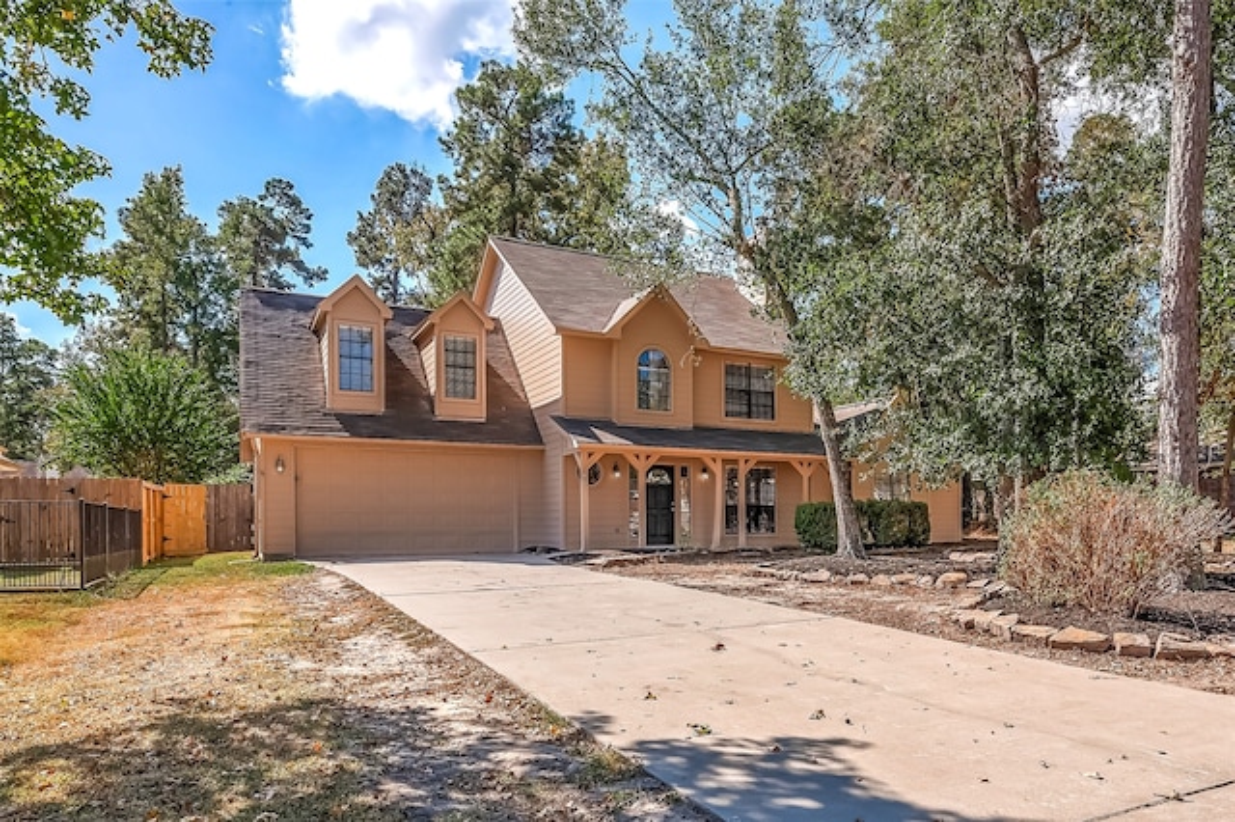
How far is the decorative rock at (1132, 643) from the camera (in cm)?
581.1
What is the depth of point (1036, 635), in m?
6.316
